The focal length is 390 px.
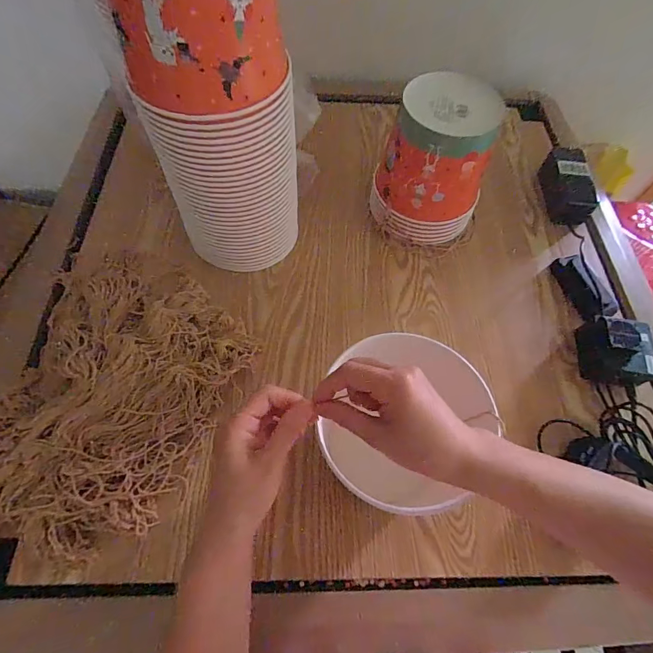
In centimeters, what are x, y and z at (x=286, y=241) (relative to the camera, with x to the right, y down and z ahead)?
(-5.9, -12.5, 57.9)

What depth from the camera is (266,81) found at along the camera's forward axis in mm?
363

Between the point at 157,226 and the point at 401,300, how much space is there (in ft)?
1.288

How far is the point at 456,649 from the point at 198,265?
0.554 meters

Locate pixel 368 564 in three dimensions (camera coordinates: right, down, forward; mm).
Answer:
(45, 253, 416)

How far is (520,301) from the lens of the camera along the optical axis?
58.0 cm

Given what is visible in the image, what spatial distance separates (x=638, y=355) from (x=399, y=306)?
0.301m

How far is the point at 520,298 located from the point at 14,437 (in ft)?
2.138

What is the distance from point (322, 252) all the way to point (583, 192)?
17.28 inches

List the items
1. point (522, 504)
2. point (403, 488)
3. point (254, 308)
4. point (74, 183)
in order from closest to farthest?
point (522, 504) → point (403, 488) → point (254, 308) → point (74, 183)

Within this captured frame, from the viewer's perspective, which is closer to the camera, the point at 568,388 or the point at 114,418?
the point at 114,418

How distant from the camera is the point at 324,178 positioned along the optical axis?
665 mm

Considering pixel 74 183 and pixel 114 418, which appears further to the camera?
pixel 74 183

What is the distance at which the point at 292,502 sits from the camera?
43.6 cm

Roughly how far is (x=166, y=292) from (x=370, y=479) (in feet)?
1.163

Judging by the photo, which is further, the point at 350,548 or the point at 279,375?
the point at 279,375

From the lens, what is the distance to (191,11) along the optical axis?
295 millimetres

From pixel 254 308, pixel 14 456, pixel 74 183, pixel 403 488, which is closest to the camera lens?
pixel 14 456

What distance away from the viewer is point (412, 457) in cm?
28.6

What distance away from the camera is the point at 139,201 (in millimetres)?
628

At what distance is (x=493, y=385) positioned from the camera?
518 millimetres

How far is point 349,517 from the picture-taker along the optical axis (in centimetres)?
43.4

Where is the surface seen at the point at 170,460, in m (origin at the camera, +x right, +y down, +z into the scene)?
(-0.174, 0.149, 0.436)
